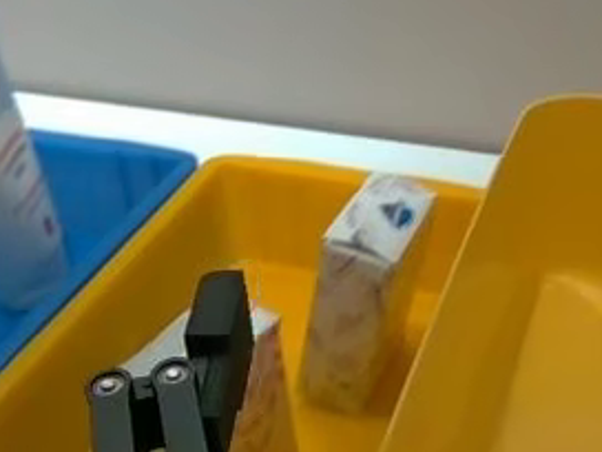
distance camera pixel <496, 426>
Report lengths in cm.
39.3 centimetres.
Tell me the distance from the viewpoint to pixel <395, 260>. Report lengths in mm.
365 millimetres.
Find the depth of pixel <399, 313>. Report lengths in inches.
Approximately 16.1 inches.
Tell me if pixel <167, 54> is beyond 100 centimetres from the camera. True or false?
False.
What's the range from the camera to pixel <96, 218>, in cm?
Depth: 55.5 centimetres.
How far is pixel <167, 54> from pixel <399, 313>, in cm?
I get 33.7 centimetres.
